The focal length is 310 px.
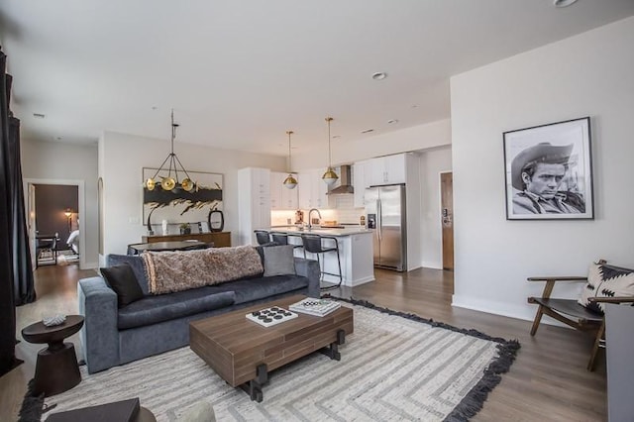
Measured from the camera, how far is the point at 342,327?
2629 millimetres

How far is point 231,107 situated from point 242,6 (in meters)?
2.50

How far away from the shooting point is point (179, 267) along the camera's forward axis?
3.35 meters

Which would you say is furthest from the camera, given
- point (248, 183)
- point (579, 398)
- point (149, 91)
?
point (248, 183)

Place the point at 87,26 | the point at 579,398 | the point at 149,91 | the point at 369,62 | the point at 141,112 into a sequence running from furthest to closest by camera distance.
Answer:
the point at 141,112, the point at 149,91, the point at 369,62, the point at 87,26, the point at 579,398

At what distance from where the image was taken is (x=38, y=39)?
2930mm

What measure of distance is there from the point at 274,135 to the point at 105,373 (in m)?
5.29

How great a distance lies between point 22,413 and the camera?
1979mm

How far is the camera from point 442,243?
662cm

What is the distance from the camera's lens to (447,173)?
21.5 ft

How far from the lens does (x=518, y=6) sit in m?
2.62

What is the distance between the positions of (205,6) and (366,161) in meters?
5.22

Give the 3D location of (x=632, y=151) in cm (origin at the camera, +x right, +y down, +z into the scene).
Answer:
(293, -56, 287)

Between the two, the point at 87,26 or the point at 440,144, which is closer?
the point at 87,26

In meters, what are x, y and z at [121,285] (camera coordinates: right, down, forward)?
(-1.79, 0.68, 2.82)

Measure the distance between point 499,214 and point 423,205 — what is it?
332 centimetres

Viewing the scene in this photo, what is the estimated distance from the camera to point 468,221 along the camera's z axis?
12.9 ft

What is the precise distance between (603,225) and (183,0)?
4.31 meters

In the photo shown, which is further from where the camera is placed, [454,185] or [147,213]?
[147,213]

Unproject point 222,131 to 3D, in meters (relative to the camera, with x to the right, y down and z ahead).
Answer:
(-1.94, -1.63, 6.31)

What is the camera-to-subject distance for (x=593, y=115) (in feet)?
10.0

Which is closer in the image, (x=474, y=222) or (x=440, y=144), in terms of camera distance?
(x=474, y=222)

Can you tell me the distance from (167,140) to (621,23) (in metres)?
7.41
